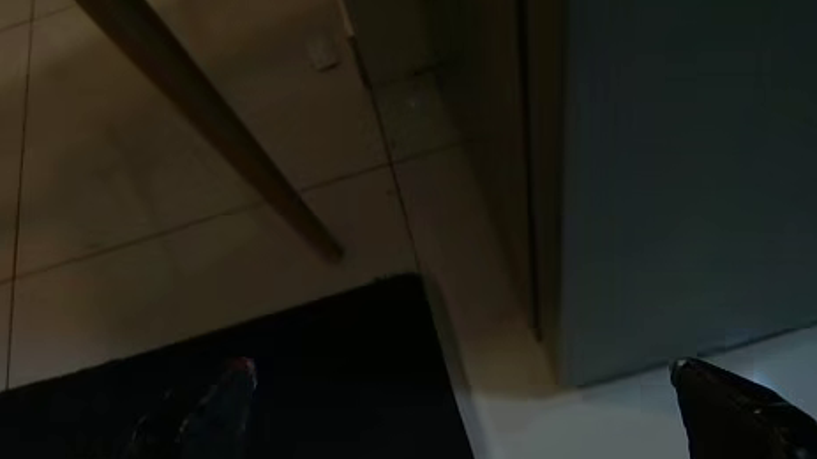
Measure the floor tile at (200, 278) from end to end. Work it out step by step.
Real size ≈ 49.6 cm
Edges: (14, 334), (401, 218)
Apparent size = √((401 − 14)² + (334 − 218)²) = 404 px
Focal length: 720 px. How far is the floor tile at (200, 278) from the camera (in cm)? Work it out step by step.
Distance from the camera = focal length × real size ÷ apparent size = 720 × 49.6 ÷ 404 = 88.4 cm
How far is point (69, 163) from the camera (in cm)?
97.7
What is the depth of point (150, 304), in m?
0.862
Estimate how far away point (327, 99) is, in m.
0.972
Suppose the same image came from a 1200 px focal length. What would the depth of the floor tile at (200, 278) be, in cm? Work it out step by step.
Distance from the camera = focal length × real size ÷ apparent size = 1200 × 49.6 ÷ 404 = 147.3 cm
